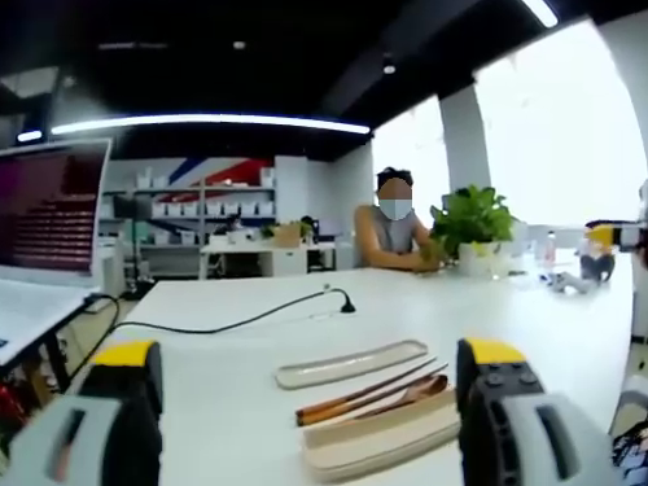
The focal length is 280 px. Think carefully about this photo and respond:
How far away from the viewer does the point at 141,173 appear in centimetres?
402.5

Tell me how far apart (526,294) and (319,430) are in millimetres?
712

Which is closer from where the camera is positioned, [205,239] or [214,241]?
[214,241]

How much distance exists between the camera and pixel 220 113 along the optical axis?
3278 millimetres

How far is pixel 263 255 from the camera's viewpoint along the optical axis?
127.42 inches

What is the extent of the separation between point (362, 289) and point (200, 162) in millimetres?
4735

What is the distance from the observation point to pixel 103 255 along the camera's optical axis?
8.206 feet

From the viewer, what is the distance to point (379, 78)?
9.096 feet

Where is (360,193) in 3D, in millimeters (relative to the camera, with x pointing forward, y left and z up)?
(4820, -671, 883)

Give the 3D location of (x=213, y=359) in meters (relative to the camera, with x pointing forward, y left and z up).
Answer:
(0.377, 0.173, -0.188)

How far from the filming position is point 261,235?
135.12 inches

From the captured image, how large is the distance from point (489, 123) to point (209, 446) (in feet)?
10.39

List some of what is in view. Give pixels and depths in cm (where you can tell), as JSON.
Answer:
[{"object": "white table", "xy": [239, 437], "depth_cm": 20.8}, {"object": "black cable", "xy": [239, 323]}, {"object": "beige cutlery case", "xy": [379, 438], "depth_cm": 20.8}, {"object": "open laptop", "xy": [18, 235]}]

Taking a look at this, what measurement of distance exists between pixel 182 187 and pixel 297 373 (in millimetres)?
4884

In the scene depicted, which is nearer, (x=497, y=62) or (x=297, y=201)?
(x=497, y=62)

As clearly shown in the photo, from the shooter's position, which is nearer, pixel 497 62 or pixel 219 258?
pixel 497 62

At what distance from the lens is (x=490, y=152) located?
7.705 feet

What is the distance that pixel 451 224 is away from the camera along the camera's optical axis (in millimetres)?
1019
